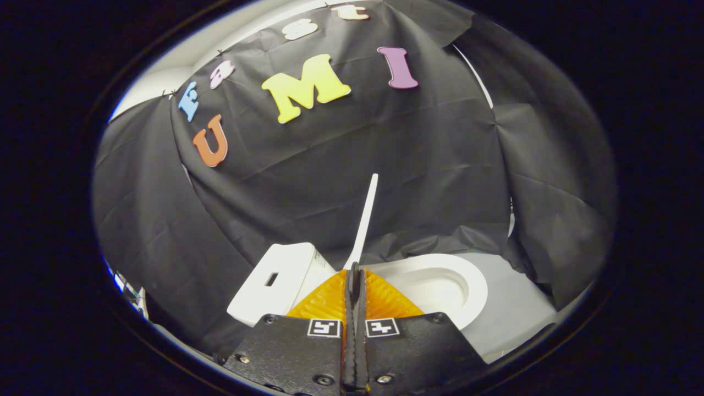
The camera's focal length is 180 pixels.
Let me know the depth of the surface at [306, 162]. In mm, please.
Roughly 906 mm from the viewpoint.

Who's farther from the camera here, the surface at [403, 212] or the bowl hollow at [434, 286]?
Looks like the surface at [403, 212].

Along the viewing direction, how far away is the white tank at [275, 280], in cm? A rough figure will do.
42 cm, roughly.

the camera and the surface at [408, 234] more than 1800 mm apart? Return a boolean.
False

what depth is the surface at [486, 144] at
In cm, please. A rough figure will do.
72 cm, roughly.

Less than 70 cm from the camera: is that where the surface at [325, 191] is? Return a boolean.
False

